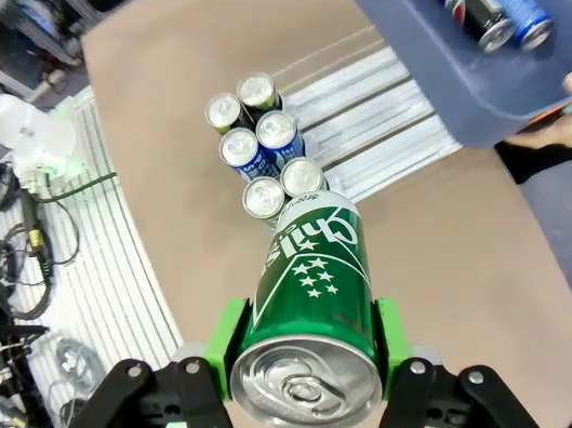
> Is the distance from the camera to the black Pepsi can at (x=464, y=1) smaller than the distance from the camera to pixel (x=359, y=386)?
No.
> Which is nearer to us in this shot, pixel (x=362, y=137) or pixel (x=25, y=293)?
Pixel (x=362, y=137), I think.
> From this vantage point, how far off is pixel (x=304, y=34)? No need to be exact.
Pixel (x=304, y=34) sits about 66 centimeters away.
> Pixel (x=79, y=43): less than 420 centimeters from camera?
Yes.
> Taking depth into account, what's the distance between pixel (x=304, y=34) and the black Pepsi can at (x=464, y=1)? No need to be exact.
The distance is about 38 centimeters.
> Can you measure pixel (x=79, y=43) to pixel (x=25, y=293)? No need to be exact.
About 145 centimeters.
> How far is pixel (x=158, y=122) from pixel (x=362, y=137)? No need to be exact.
37 centimeters
> Find the distance between pixel (x=359, y=386) and pixel (x=153, y=313). No need to be exact.
I'd say 74 centimeters.
